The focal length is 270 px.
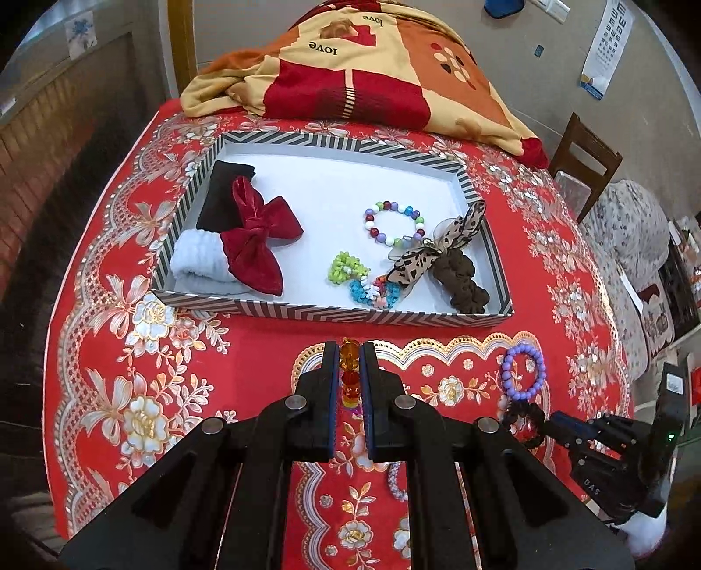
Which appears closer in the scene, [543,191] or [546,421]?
[546,421]

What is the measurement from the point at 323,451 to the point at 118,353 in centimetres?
23.9

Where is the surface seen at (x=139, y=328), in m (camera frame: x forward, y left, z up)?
(0.194, 0.192, -0.038)

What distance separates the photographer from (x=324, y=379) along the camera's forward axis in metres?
0.09

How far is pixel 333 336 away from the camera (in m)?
0.23

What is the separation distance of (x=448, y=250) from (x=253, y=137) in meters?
0.27

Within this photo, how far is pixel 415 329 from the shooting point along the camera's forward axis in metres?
0.24

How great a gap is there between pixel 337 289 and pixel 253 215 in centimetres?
9.8

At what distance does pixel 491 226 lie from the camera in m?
0.33

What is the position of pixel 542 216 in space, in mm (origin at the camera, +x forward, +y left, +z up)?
(382, -351, 127)

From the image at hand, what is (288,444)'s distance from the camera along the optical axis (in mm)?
61

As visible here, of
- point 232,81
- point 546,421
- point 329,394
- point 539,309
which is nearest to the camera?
point 329,394

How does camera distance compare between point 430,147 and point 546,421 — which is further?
point 430,147

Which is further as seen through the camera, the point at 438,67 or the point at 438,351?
the point at 438,67

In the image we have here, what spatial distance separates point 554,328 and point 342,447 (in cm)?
29.9

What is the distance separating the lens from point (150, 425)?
6.32 inches

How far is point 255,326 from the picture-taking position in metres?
0.22

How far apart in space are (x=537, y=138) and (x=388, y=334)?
1.843ft

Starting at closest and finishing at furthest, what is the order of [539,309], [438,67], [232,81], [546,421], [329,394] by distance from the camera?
[329,394]
[546,421]
[539,309]
[232,81]
[438,67]

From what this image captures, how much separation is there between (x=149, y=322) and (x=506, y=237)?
1.437 feet

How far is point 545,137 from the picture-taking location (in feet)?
2.46

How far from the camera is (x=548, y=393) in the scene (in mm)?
233

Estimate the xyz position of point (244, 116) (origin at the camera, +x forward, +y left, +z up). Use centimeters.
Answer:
(35.6, 16.8, 27.9)
